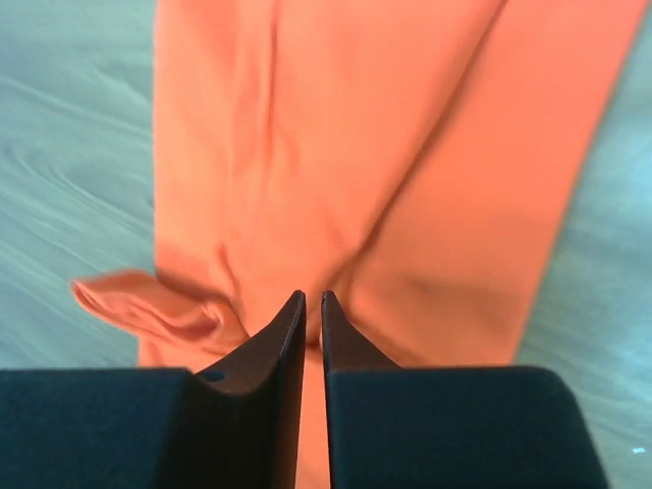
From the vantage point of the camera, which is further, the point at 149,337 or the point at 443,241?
the point at 149,337

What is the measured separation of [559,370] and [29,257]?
0.409m

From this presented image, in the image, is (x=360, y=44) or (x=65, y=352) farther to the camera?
(x=65, y=352)

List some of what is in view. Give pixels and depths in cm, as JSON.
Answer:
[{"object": "cloth", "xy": [336, 163], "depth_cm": 17.8}]

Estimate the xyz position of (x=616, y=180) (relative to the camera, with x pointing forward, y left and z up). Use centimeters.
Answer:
(12.9, -9.4, 2.1)

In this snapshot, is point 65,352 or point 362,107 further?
point 65,352

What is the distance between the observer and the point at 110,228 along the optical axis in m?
0.277

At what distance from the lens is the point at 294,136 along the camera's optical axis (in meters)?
0.186

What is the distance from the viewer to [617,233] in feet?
0.433

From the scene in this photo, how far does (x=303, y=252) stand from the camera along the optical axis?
7.79 inches

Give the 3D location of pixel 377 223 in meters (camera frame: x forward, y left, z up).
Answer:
(0.179, -0.022, 0.010)

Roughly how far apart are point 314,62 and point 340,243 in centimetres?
8.0

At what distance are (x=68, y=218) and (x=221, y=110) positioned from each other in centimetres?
18.1

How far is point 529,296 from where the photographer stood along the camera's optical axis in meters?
0.151

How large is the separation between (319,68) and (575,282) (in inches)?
5.20

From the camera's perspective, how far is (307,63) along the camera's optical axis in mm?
174

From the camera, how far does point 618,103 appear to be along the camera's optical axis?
0.124m

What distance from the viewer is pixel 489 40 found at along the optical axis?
0.137m
